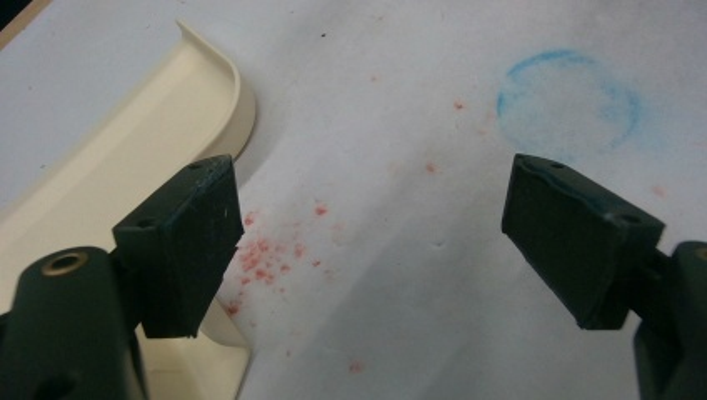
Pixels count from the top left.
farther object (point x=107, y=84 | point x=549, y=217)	Point x=107, y=84.
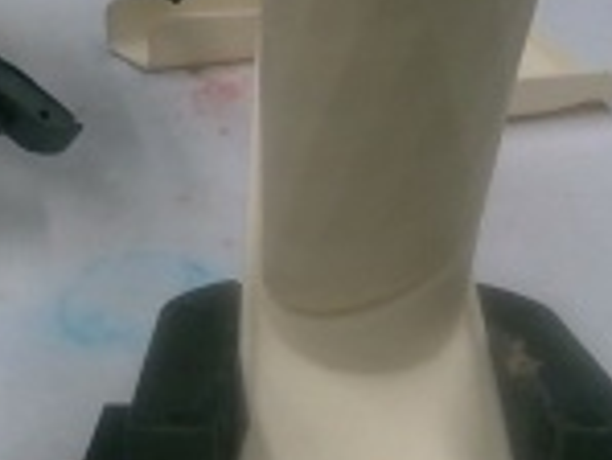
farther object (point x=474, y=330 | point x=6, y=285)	Point x=6, y=285.
